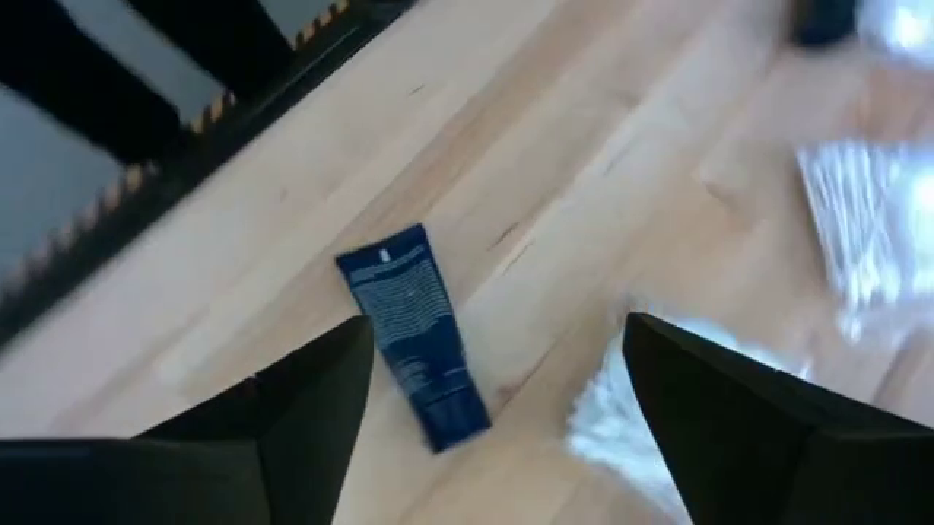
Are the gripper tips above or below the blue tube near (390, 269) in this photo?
Below
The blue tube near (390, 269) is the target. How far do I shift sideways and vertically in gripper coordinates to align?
Left by 2 in and down by 1 in
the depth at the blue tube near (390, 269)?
9 in
